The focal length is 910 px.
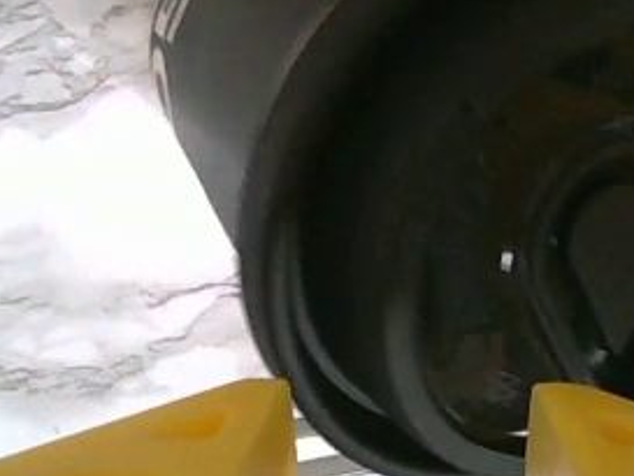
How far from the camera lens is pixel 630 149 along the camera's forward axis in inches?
4.21

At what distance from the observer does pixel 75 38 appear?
0.647 ft

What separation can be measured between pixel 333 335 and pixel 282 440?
0.086 ft

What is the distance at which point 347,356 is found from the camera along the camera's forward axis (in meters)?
0.116

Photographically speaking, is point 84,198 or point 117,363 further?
point 117,363

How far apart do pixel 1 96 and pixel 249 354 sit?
0.322 feet

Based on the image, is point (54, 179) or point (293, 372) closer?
point (293, 372)

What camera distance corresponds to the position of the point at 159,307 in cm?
23.7

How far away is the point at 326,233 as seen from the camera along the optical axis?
111 millimetres

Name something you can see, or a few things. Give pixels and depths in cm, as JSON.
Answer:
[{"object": "takeout coffee", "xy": [479, 196], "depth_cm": 10.6}]

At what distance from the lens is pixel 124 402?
0.803ft

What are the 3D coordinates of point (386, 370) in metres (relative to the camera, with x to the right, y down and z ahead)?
(0.009, 0.016, 0.111)

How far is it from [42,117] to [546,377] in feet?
0.426

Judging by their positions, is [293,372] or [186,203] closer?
[293,372]

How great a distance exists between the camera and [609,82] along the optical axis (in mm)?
110

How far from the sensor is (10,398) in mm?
229

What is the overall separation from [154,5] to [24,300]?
75 millimetres

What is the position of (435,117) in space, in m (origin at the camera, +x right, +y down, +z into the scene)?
(0.013, -0.014, 0.101)
